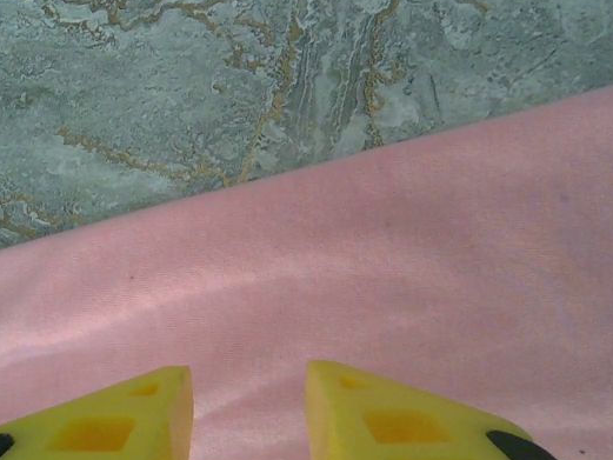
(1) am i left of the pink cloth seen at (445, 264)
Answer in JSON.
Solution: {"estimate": true}
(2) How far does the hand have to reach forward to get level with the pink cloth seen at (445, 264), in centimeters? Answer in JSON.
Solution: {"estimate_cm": 3.9}
